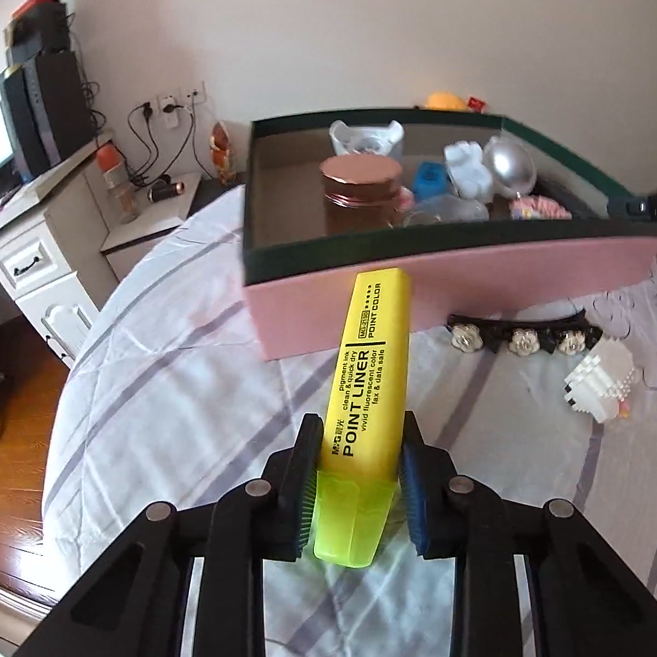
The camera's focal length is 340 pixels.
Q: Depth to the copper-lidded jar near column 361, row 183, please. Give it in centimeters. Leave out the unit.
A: 15.9
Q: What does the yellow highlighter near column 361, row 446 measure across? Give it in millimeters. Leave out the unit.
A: 23
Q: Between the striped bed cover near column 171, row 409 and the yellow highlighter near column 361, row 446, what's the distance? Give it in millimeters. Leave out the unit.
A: 96
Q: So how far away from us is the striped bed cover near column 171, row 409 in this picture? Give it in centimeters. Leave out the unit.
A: 13.4
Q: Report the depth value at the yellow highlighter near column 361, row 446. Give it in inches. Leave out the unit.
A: 3.6
